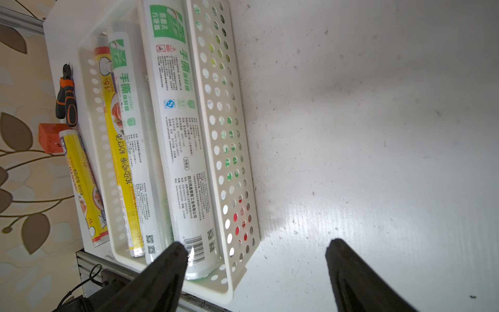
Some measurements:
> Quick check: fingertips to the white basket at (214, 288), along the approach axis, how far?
About 44 millimetres, forward only.
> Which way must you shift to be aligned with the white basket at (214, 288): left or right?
Left, as far as I can tell.
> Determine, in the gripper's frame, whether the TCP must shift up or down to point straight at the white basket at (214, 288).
It's down in the gripper's frame.
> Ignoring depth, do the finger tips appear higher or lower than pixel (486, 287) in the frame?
The finger tips are higher in the frame.
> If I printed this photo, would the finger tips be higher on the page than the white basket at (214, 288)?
Yes.
